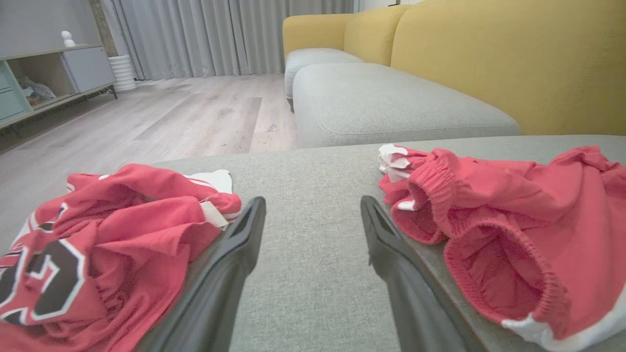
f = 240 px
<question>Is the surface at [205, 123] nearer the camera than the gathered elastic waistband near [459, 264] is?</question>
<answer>no</answer>
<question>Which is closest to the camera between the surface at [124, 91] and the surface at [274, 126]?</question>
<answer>surface at [274, 126]</answer>
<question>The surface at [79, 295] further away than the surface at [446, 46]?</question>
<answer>no</answer>
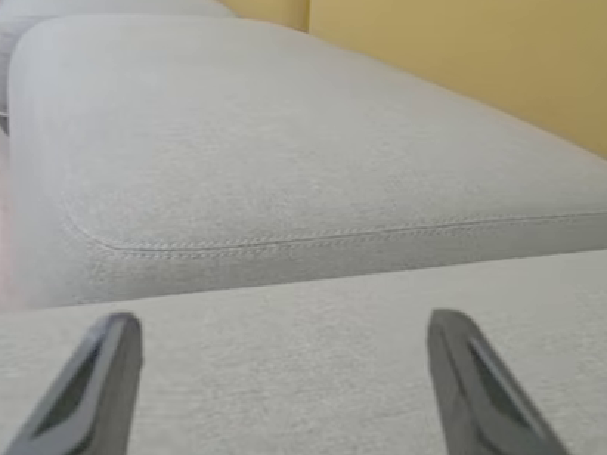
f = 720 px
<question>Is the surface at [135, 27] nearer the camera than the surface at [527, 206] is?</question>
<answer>no</answer>
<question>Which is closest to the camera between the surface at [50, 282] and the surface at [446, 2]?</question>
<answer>surface at [50, 282]</answer>
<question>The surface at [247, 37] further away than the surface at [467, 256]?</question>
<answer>yes</answer>
